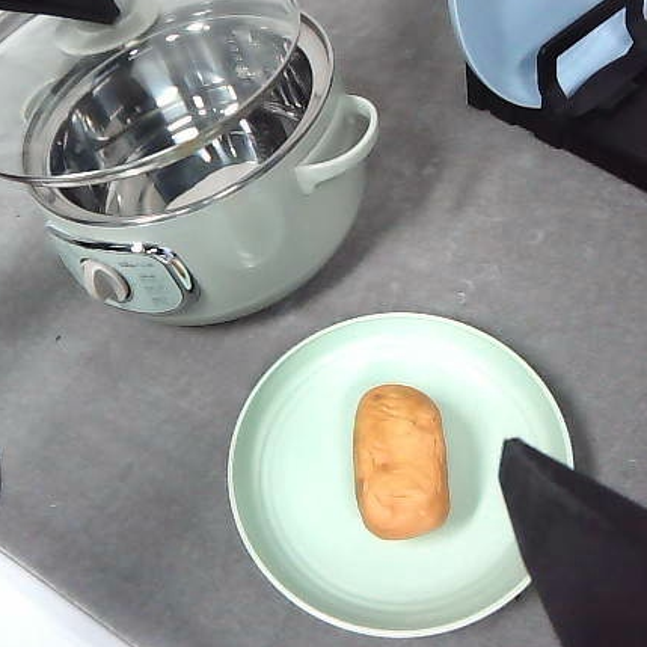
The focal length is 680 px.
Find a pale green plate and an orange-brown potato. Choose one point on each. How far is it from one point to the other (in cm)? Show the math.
Pale green plate: at (429, 584), depth: about 37.4 cm
Orange-brown potato: at (398, 438), depth: about 37.8 cm
Gap in the image plane: about 8.0 cm
Depth gap = 37.8 - 37.4 = 0.4 cm
Total distance = sqrt(gap in the image plane^2 + depth gap^2) = sqrt(8.0^2 + 0.4^2) = 8.0 cm
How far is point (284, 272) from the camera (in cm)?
47.7
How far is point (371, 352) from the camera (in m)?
0.46
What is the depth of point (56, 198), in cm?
48.3
